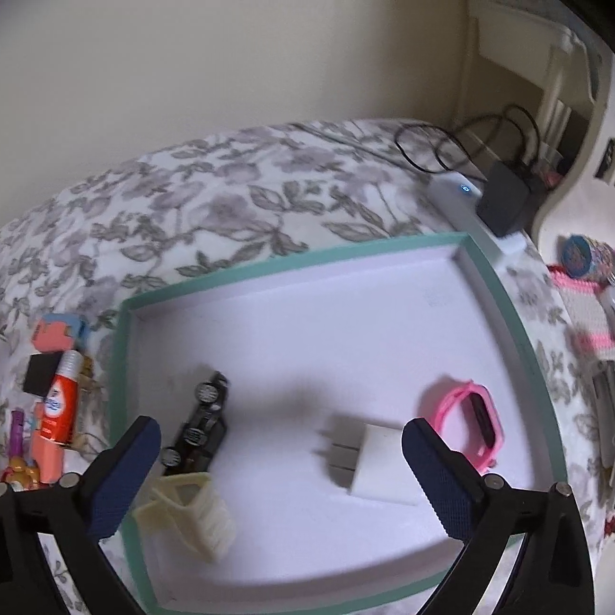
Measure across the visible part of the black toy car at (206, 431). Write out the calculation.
True span ~ 2.4 cm
Endpoints: (186, 421), (223, 440)
Apparent span = sqrt((223 - 186)**2 + (440 - 421)**2) = 42 px
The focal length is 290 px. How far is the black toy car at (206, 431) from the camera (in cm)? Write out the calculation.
Distance = focal length * true span / apparent span = 290 * 2.4 / 42 = 16.6 cm
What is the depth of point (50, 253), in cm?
30.3
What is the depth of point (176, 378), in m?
0.204
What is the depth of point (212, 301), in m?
0.226
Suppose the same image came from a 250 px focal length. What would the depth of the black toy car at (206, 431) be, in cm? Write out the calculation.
Distance = focal length * true span / apparent span = 250 * 2.4 / 42 = 14.3 cm
